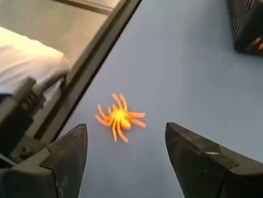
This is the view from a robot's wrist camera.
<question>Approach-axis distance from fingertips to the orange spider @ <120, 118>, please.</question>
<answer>Along the tool axis, the orange spider @ <120, 118> sits beyond the tool tip by 27 millimeters.</answer>
